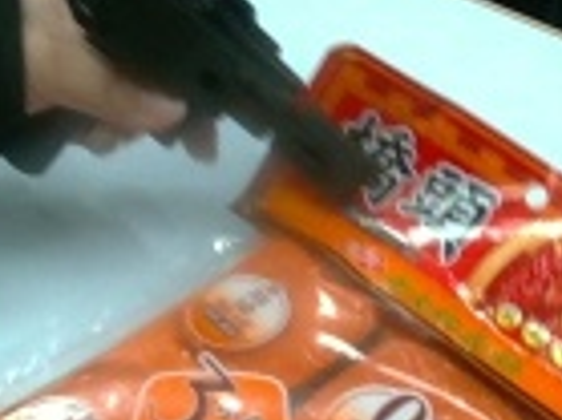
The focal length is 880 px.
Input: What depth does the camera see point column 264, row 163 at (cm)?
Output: 36.5 centimetres
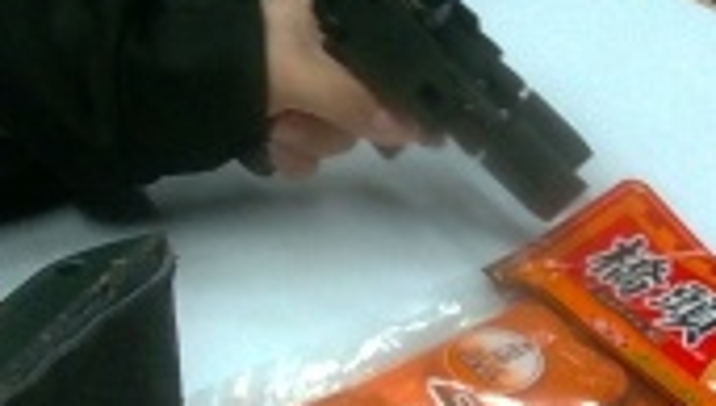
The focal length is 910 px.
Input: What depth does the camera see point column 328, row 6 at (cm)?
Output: 35.1 centimetres
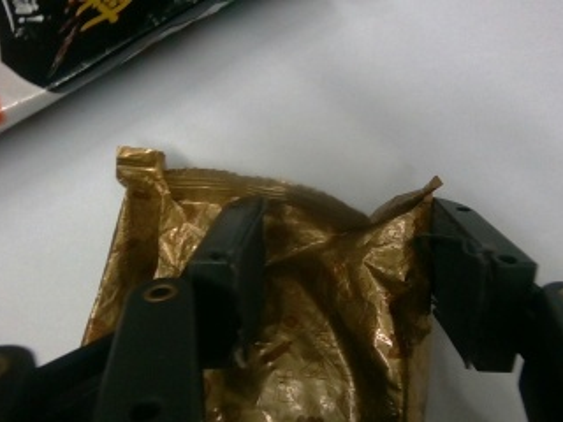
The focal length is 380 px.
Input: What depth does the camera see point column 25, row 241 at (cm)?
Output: 12.0 centimetres
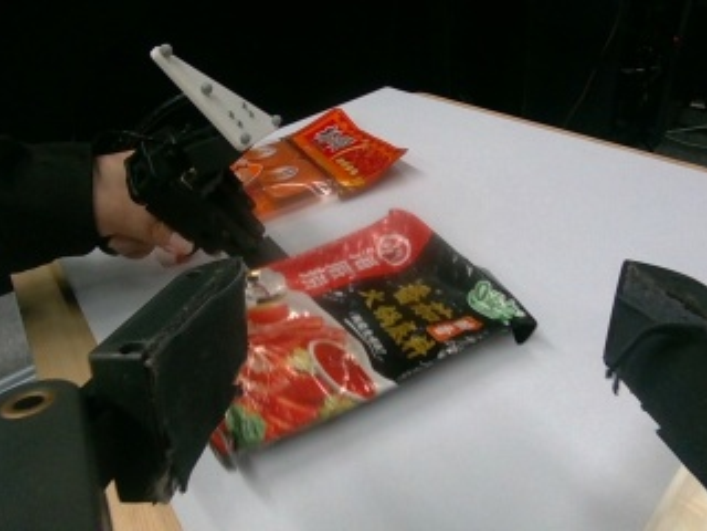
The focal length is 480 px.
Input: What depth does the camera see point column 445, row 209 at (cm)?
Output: 43.9 centimetres
